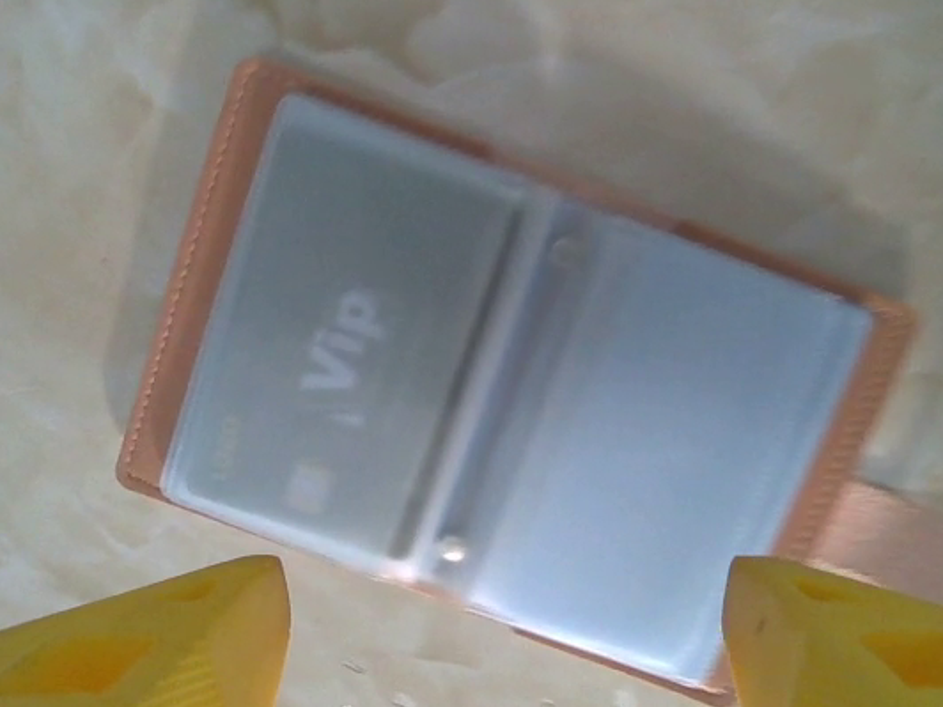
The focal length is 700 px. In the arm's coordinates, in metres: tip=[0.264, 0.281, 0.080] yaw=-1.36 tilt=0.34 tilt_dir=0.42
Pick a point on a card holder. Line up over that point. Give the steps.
Card holder: at (522, 376)
Where the gripper would land: (526, 455)
Offset right in the image ≈ 0.000 m
Offset up in the image ≈ 0.018 m
Image right, in the arm's axes = (cos(yaw), sin(yaw)) = (cos(-1.36), sin(-1.36)) = (0.209, -0.978)
Image up, in the arm's axes = (-sin(yaw), cos(yaw)) = (0.978, 0.209)
Move = offset right × image right + offset up × image up = 0.000 × (0.209, -0.978) + 0.018 × (0.978, 0.209) = (0.018, 0.004) m
New position = tip + move = (0.264, 0.281) + (0.018, 0.004) = (0.282, 0.285) m
Length of the move = √(0.018² + 0.004²) = 0.018 m
Lined up before the move (within 0.02 m)? 0.018 < 0.02, so yes
